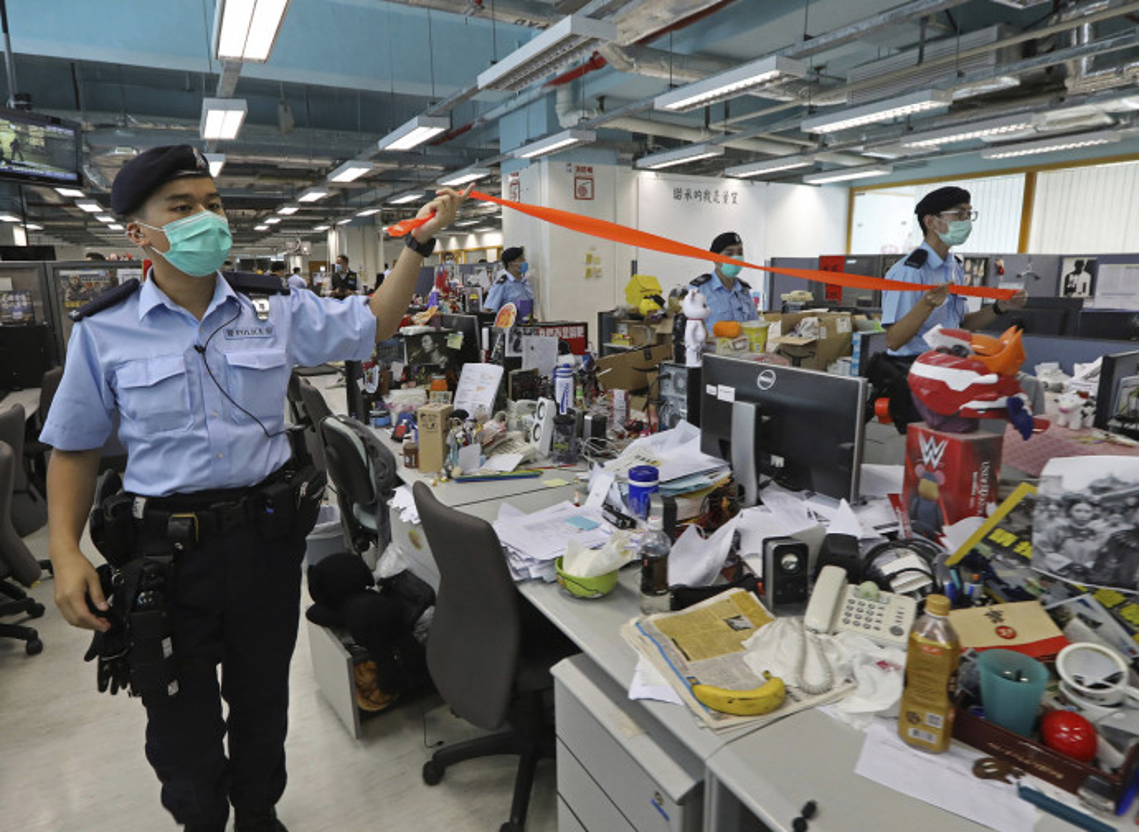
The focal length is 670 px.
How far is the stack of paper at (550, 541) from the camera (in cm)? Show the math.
Opposite edges: (494, 528), (612, 528)
Real size ≈ 33.3 cm
Size in the image = 612 - 494 = 118 px
Depth = focal length · real size / size in the image = 670 · 33.3 / 118 = 189.1 cm
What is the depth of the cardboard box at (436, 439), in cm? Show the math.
Opposite edges: (435, 404), (430, 474)
Real size ≈ 27.4 cm
Size in the image = √((435 - 430)² + (474 - 404)²) = 70 px
Depth = focal length · real size / size in the image = 670 · 27.4 / 70 = 262.3 cm
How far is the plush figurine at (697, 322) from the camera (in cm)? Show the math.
Opposite edges: (694, 287), (698, 367)
Real size ≈ 31.4 cm
Size in the image = √((698 - 694)² + (367 - 287)²) = 80 px
Depth = focal length · real size / size in the image = 670 · 31.4 / 80 = 263.0 cm
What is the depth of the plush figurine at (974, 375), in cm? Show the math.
Opposite edges: (927, 333), (1041, 427)
Real size ≈ 36.4 cm
Size in the image = √((1041 - 927)² + (427 - 333)²) = 148 px
Depth = focal length · real size / size in the image = 670 · 36.4 / 148 = 164.8 cm
